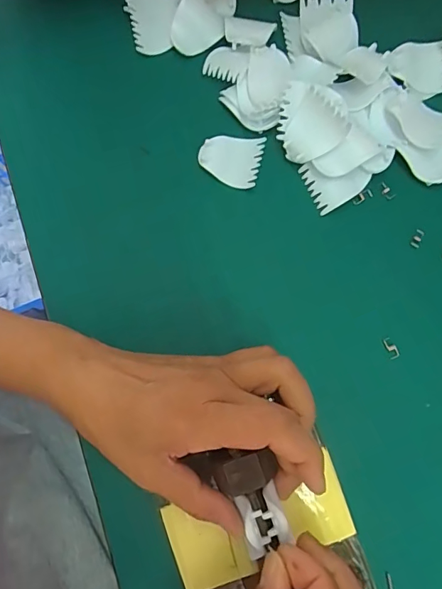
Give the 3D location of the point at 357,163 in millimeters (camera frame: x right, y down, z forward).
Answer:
(93, -89, 309)

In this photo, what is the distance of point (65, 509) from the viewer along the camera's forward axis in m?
0.336

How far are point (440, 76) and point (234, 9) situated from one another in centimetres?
16.6

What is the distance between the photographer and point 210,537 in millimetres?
277

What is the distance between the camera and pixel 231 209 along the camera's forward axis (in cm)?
32.9

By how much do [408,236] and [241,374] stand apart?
0.161 m

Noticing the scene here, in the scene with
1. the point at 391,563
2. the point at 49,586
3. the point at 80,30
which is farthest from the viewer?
the point at 80,30

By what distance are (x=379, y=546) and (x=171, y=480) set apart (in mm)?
144

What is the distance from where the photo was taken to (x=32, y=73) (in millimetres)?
353

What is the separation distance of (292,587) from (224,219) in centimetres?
22.6

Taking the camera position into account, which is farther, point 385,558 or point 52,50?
point 52,50

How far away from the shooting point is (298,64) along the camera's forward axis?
0.335 meters

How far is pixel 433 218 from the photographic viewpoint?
1.049 feet

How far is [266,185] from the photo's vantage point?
0.326m

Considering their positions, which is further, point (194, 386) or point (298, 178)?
point (298, 178)

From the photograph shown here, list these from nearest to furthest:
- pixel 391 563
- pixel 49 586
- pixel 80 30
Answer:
1. pixel 391 563
2. pixel 49 586
3. pixel 80 30

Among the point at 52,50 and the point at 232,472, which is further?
the point at 52,50

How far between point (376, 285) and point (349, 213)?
0.180ft

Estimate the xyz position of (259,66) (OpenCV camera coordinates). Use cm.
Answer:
(2.8, -16.6, 32.8)

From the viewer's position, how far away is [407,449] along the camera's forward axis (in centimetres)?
29.8

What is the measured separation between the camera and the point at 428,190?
32.3cm

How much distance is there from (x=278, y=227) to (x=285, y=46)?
0.138m

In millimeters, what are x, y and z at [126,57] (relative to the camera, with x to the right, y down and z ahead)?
(-73, -184, 349)
